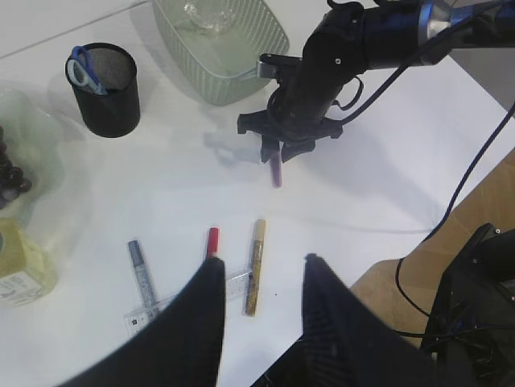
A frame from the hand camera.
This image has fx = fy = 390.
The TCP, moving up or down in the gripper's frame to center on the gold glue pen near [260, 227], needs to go 7 inches down.
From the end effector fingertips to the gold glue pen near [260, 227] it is 17 inches.
